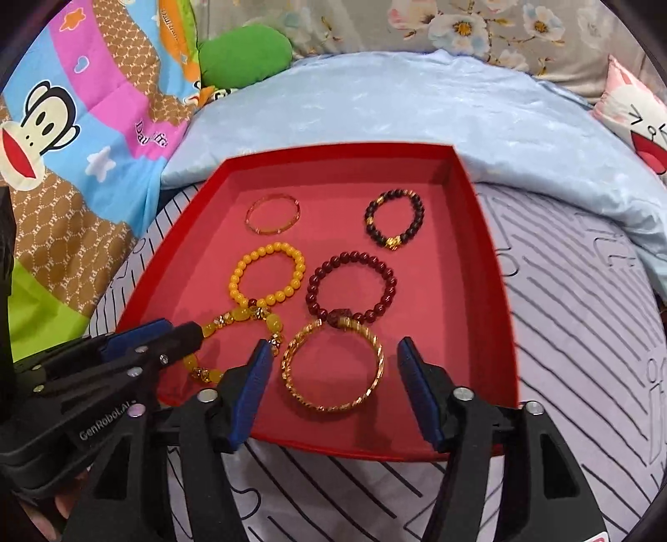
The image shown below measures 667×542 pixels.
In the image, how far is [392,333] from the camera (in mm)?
158

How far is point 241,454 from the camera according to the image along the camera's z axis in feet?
0.410

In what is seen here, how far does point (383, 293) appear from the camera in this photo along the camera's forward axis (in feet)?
0.578

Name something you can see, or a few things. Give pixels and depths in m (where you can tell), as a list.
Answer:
- gold bangle (378,350)
- red tray (492,267): 0.125 m
- chunky yellow-bead bracelet (273,323)
- bright cartoon blanket (62,146)

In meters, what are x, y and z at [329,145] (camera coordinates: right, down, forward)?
(-0.005, -0.130, 0.225)

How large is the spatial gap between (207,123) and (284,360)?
0.493m

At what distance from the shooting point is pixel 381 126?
26.9 cm

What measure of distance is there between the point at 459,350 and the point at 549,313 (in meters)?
0.085

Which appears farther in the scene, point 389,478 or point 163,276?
point 163,276

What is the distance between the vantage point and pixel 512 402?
79 mm

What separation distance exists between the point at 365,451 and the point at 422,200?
8.29 inches

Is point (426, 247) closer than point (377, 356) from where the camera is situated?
No

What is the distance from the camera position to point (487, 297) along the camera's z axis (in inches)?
5.07

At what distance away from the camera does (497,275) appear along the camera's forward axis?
11.6cm

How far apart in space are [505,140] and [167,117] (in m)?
0.616

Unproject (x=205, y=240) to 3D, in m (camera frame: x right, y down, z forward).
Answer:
(-0.129, -0.040, 0.233)

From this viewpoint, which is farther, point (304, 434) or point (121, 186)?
point (121, 186)

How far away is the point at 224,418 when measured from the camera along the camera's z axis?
0.214 feet
